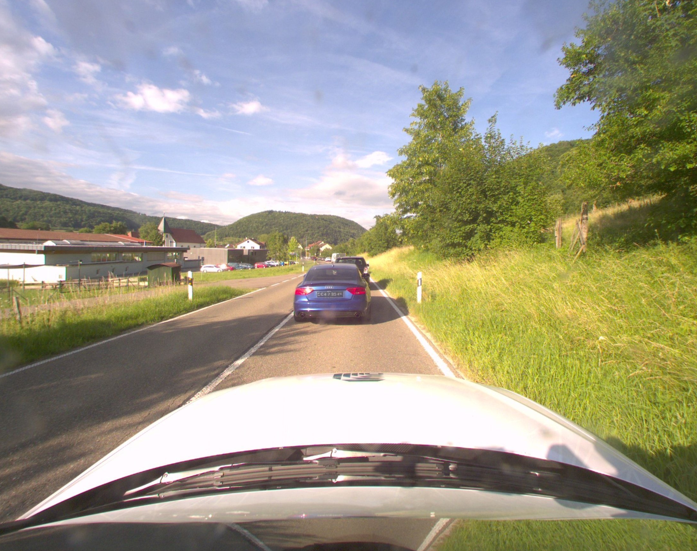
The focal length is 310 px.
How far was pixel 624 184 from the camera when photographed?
7489mm

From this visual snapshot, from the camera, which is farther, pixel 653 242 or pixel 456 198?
pixel 456 198

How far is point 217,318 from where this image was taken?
25.9 feet

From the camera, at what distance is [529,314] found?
19.3 feet

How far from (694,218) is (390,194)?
20479 mm

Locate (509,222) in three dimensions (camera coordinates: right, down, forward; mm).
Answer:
(8865, -2888, 16646)

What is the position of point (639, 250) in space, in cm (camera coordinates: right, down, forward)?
(680, -58, 706)

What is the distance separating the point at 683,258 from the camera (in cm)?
656

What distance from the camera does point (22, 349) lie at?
5.03m

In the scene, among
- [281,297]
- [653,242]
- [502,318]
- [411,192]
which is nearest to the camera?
[502,318]

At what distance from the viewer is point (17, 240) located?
5436cm

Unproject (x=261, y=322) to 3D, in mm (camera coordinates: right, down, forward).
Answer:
(-2039, 1078, 7406)

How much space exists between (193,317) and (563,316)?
8.25m

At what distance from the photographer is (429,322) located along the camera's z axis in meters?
6.84

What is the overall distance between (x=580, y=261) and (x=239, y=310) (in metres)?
9.17

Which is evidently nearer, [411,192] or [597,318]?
[597,318]

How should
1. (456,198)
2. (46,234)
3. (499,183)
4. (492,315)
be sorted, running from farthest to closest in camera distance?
(46,234) > (456,198) > (499,183) > (492,315)

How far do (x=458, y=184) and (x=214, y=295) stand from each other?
13077 millimetres

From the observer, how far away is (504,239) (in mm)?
15151

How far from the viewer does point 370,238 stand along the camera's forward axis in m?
63.1

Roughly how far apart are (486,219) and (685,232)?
31.3 feet

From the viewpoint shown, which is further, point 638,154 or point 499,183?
point 499,183

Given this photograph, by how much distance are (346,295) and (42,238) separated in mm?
78863
